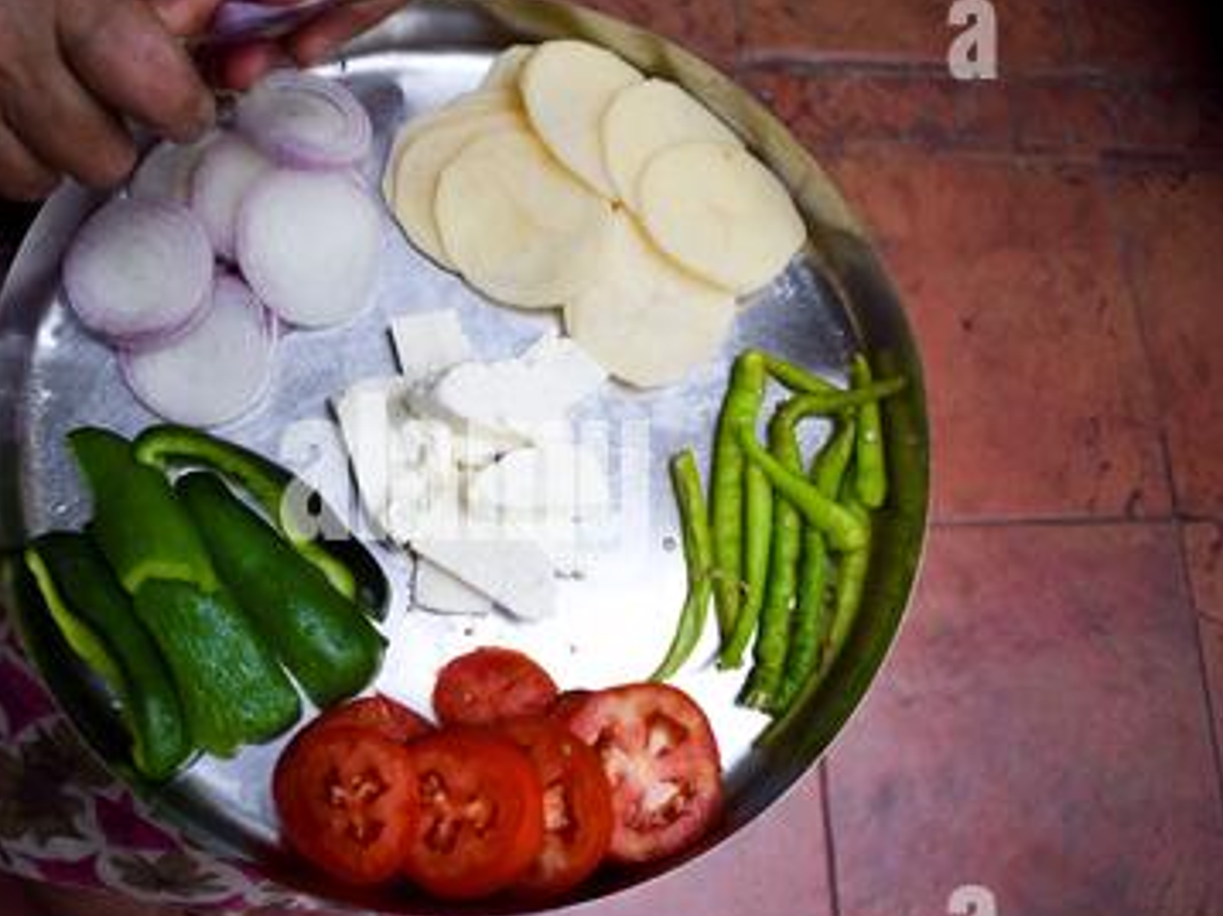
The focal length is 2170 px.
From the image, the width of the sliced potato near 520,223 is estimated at seven centimetres.
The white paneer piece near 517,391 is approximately three centimetres in width.
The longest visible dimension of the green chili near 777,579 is eleven centimetres.
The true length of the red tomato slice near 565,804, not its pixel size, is six centimetres.
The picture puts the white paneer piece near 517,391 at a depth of seventy-eight centimetres.
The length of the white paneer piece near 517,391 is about seven centimetres.
